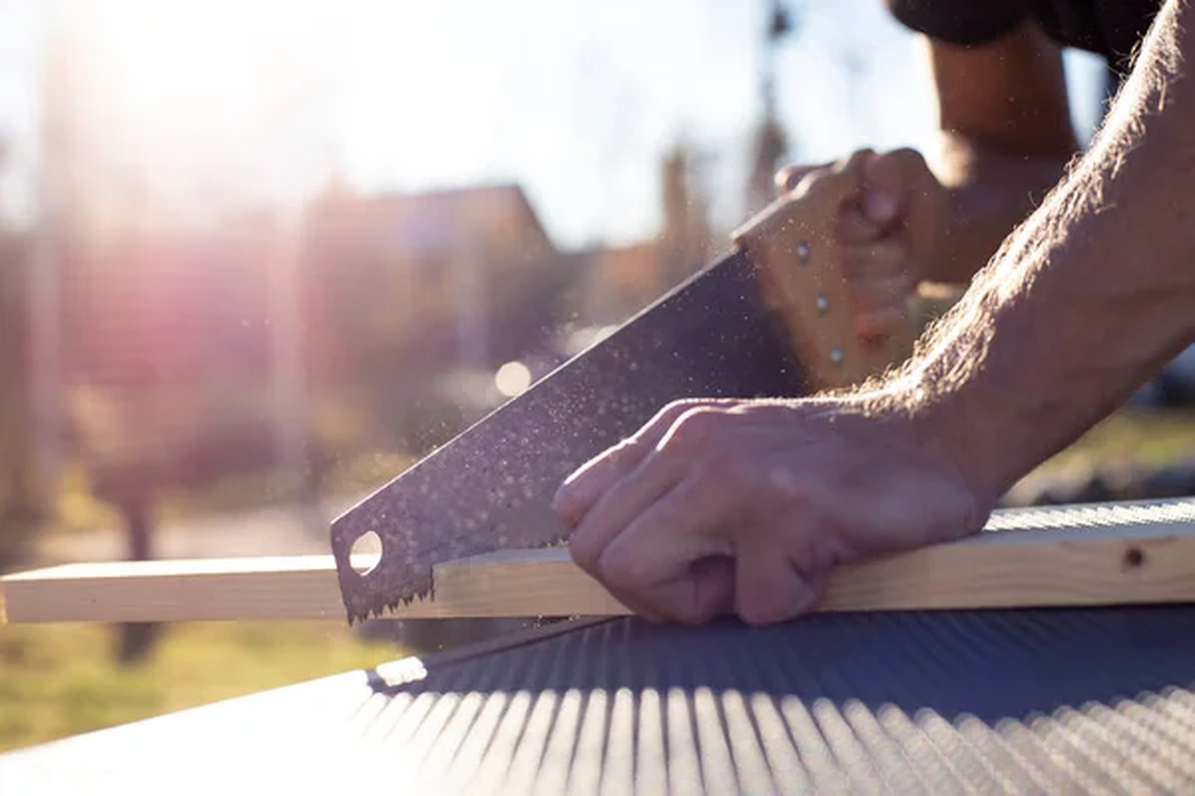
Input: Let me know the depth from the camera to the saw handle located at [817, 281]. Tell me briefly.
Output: 45.7 inches from the camera.
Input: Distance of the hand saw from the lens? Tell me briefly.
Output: Looks like 41.9 inches.
